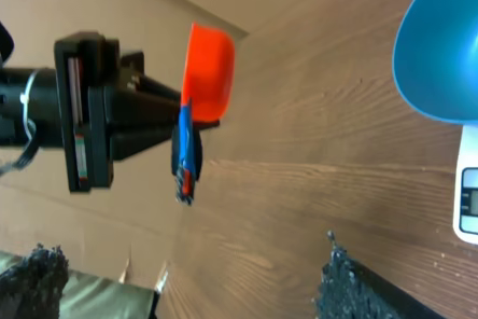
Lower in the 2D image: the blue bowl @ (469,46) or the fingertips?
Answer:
the fingertips
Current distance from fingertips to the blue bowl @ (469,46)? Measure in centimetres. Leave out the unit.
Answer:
34.4
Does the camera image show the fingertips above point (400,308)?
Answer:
yes
